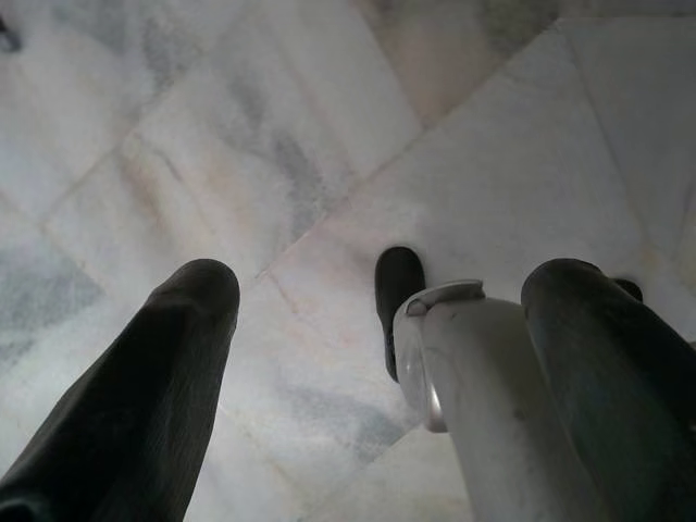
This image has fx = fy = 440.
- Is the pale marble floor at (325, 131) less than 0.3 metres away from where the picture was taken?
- nope
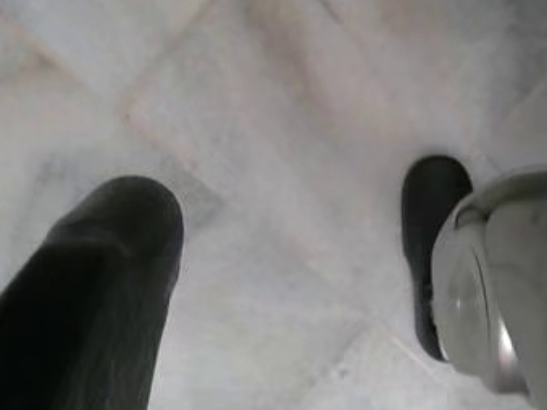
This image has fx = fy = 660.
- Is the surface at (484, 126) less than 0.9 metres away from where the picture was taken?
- yep
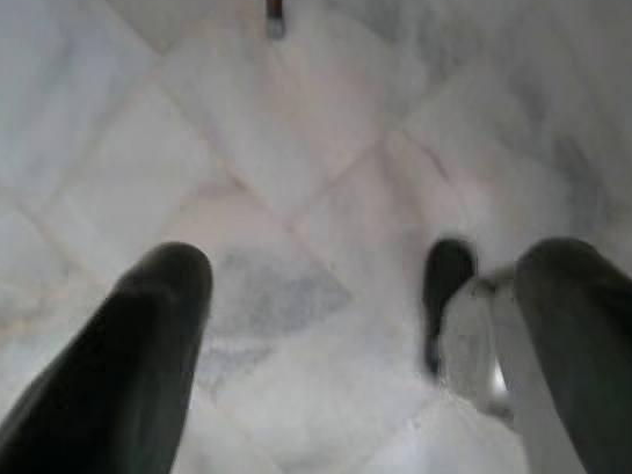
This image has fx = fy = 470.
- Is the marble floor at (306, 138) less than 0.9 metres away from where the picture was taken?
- yep
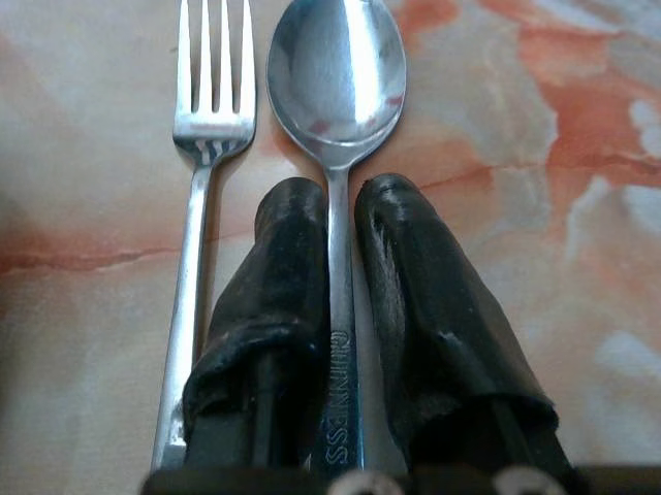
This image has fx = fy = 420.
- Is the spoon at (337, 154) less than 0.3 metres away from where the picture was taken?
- yep
